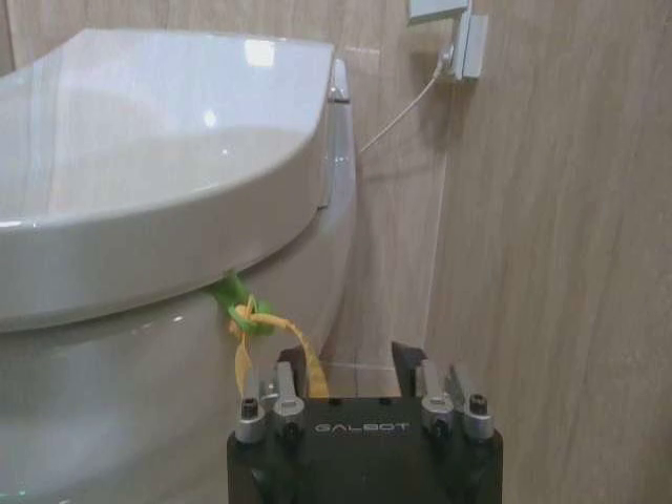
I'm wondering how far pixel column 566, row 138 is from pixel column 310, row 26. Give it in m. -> 0.553 meters
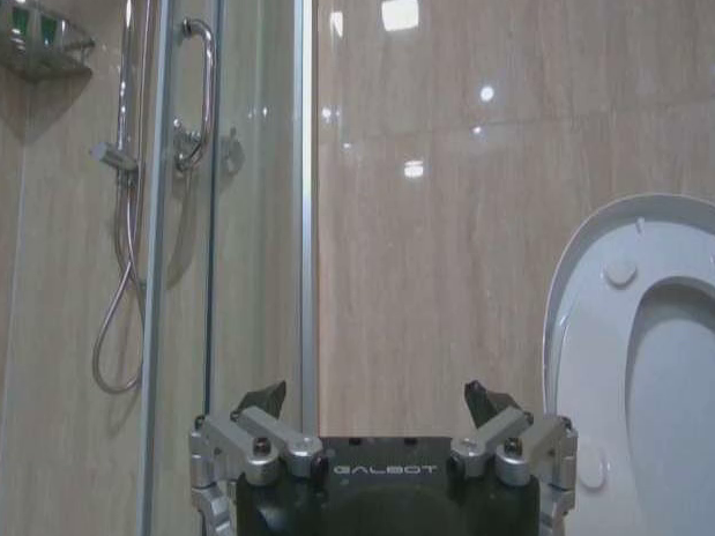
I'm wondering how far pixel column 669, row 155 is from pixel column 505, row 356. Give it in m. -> 0.461 meters
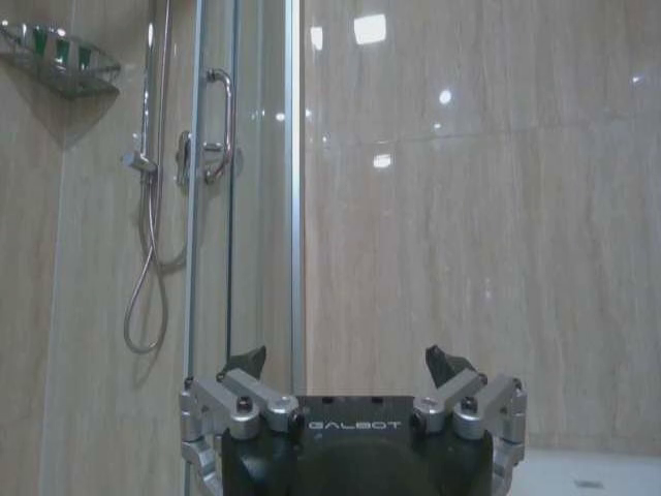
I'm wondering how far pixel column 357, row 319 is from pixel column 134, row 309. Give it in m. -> 0.683 meters
